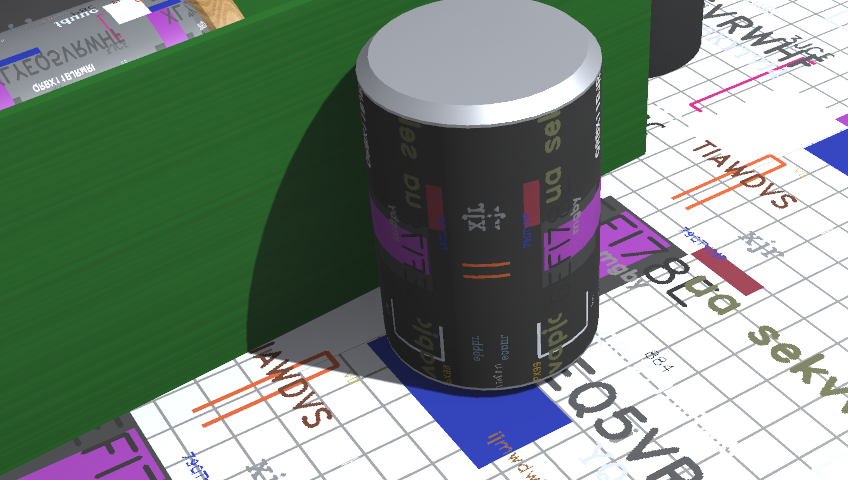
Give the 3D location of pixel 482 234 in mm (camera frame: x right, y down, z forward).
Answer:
(17, -2, 400)

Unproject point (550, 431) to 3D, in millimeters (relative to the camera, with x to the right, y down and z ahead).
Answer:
(40, 61, 427)

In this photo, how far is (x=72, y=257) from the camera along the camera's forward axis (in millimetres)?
405

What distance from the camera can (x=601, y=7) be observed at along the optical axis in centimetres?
49.0

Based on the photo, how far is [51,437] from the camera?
17.06 inches

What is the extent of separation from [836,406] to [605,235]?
0.114m

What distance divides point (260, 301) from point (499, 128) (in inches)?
4.88

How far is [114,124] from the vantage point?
392mm

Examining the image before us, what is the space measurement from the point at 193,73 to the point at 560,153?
11.1cm

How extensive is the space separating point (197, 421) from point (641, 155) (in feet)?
0.702

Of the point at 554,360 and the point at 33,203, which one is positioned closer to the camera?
the point at 33,203

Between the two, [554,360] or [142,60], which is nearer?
[142,60]

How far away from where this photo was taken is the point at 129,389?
17.45 inches

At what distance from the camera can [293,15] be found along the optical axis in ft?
1.350

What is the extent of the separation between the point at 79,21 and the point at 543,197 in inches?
7.78

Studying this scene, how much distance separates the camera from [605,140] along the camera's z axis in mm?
527

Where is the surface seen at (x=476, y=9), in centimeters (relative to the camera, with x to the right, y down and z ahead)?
(1.6, -7.2, 42.2)

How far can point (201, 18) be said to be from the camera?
504mm

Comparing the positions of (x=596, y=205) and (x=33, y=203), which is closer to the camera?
(x=33, y=203)

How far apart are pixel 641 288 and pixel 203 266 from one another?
0.155m

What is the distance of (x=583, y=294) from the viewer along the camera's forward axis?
43.3 cm
